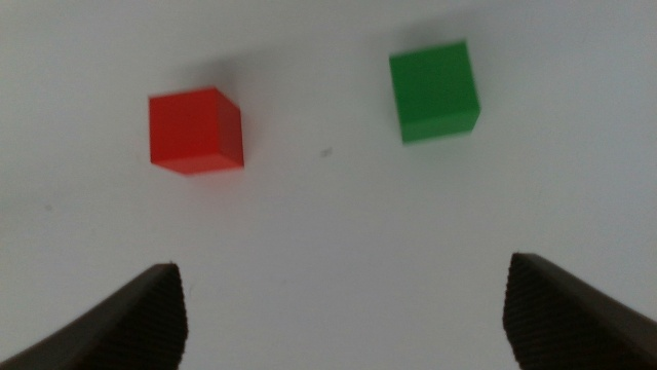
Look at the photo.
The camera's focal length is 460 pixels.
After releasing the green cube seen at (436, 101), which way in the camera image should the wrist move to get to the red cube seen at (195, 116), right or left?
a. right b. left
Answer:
b
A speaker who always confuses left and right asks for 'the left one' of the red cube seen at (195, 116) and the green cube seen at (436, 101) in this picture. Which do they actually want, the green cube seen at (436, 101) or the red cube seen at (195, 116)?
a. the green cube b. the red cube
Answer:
a
